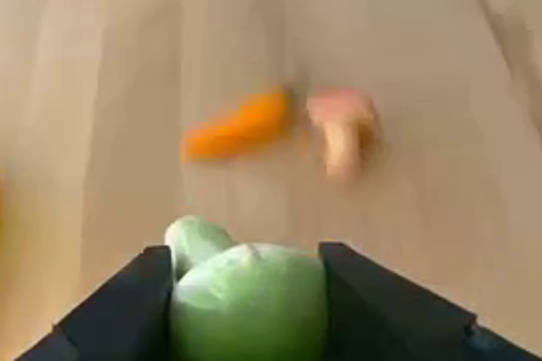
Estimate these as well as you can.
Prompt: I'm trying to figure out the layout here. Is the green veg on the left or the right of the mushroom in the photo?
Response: left

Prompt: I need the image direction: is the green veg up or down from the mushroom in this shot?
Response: down

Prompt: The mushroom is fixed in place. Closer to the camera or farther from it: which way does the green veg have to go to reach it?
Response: farther

